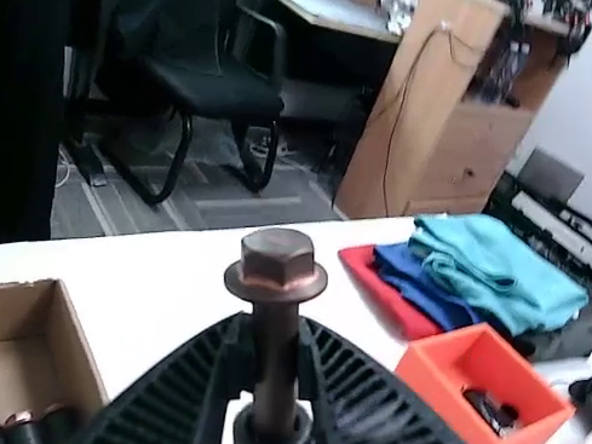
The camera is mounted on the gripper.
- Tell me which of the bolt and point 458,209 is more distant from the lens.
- It would be point 458,209.
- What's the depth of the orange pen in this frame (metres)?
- This image doesn't seem to have an orange pen in it.
